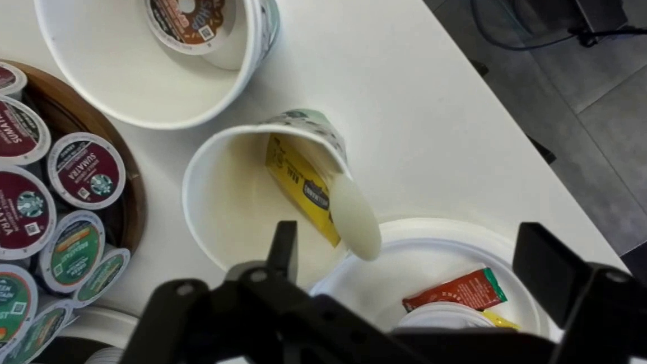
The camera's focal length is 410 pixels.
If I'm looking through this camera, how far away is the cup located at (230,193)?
Around 0.224 m
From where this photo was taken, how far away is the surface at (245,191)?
Around 0.239 m
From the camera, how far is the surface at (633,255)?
Around 1.196 m
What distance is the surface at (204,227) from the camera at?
Around 0.202 m
